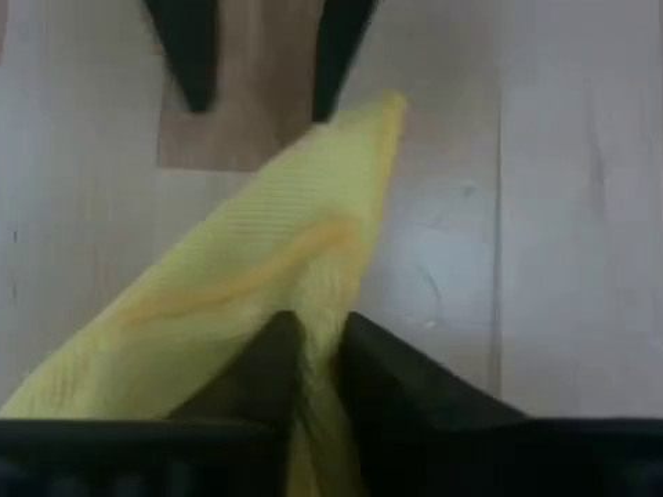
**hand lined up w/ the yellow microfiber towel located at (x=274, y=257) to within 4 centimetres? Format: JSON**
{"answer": true}

